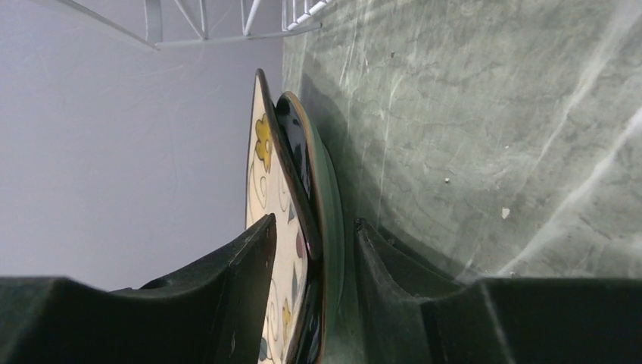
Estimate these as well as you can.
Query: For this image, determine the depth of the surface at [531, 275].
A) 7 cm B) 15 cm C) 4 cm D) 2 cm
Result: A
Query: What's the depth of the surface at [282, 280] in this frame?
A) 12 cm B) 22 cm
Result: B
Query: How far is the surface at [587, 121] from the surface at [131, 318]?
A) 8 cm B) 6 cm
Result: A
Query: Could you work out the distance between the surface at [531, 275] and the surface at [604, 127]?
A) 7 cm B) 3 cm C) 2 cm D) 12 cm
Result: B
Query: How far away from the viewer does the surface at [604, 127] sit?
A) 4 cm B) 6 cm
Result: B
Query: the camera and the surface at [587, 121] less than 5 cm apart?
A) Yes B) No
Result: B
